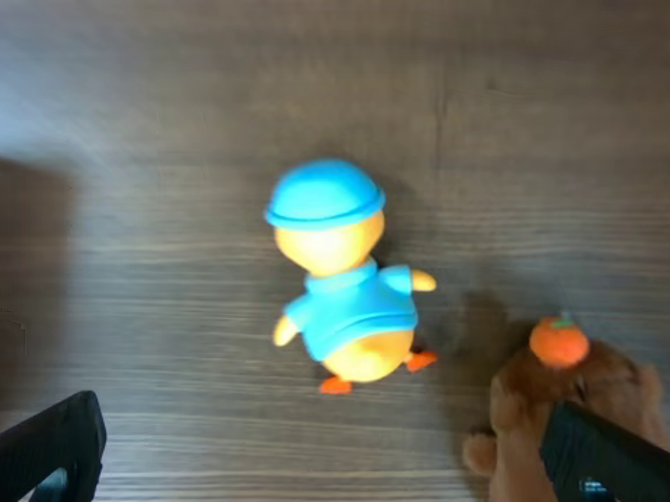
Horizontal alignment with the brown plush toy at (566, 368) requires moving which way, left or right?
Right
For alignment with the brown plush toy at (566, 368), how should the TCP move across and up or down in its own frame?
103mm to the right / 59mm down
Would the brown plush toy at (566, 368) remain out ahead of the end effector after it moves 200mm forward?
No
